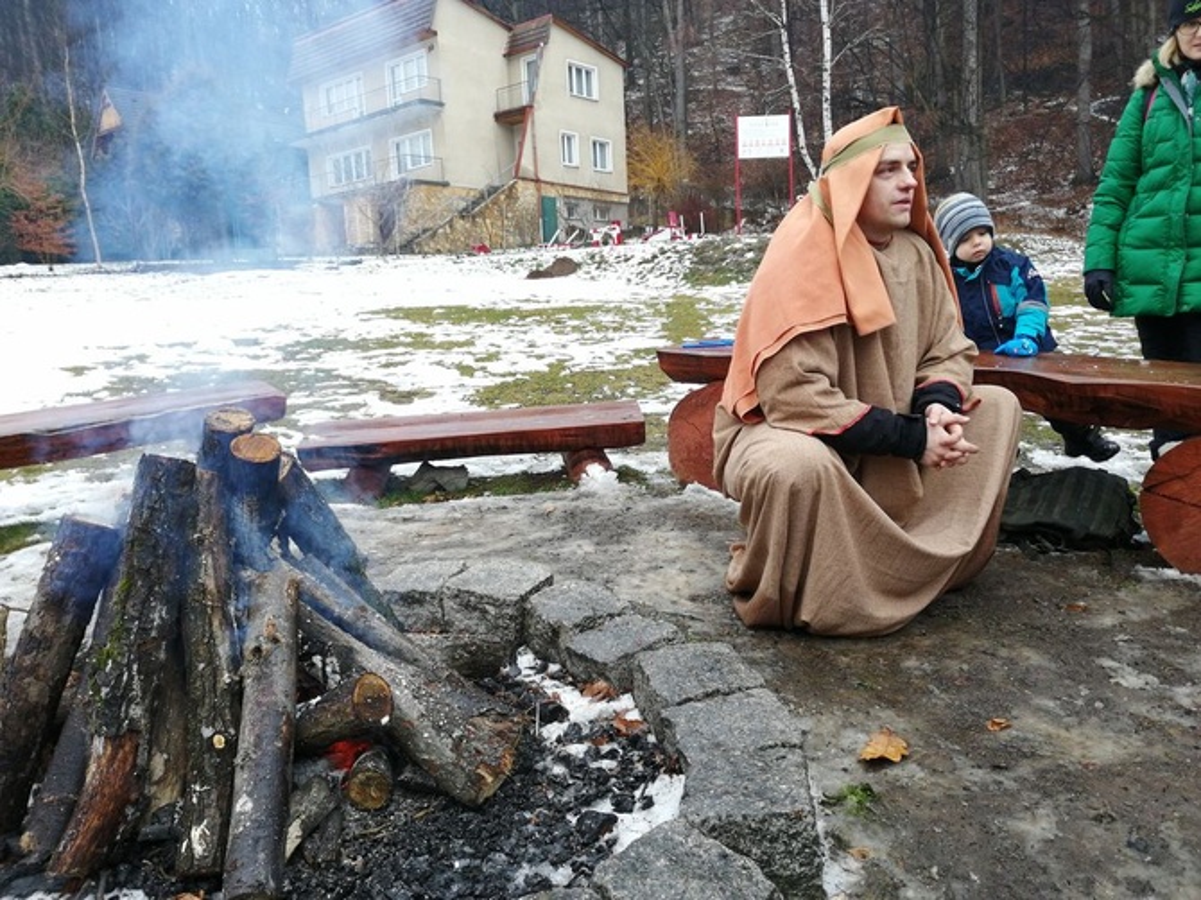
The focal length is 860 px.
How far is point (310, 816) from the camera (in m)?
2.021
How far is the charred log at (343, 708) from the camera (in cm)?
212.7
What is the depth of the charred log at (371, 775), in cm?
208.4
